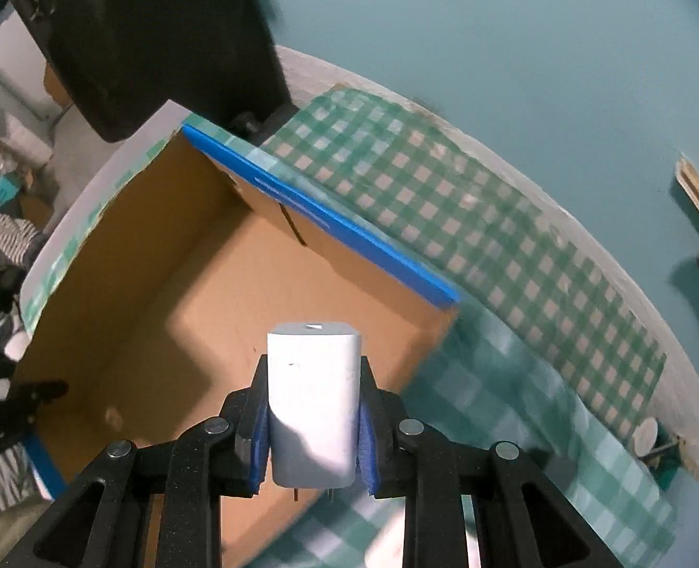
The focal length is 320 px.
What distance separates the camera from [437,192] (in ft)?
2.166

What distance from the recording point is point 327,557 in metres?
0.206

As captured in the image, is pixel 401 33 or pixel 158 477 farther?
pixel 401 33

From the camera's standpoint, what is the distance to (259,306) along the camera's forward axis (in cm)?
26.9

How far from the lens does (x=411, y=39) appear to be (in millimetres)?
500

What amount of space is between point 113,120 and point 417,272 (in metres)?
1.018

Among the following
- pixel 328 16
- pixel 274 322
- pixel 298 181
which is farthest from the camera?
pixel 328 16

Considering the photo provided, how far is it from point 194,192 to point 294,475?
0.239m

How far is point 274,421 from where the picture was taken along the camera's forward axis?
8.7 cm

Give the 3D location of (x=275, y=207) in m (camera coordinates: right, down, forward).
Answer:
(-0.052, -0.055, 0.221)

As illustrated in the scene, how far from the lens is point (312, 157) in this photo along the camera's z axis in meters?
0.707

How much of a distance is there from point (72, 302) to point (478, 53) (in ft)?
2.193

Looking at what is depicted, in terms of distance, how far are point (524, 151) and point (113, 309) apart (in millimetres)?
719

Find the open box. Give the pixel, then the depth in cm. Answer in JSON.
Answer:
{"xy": [200, 323], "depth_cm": 26.7}

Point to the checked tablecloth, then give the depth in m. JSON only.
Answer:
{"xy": [482, 218], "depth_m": 0.620}

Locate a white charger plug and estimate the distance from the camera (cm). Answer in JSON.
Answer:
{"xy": [313, 407], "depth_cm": 8.7}

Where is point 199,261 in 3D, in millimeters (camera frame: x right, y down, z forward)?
(-142, -21, 283)

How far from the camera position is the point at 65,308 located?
181 millimetres

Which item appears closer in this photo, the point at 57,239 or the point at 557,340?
the point at 57,239

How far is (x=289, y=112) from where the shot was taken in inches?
38.49
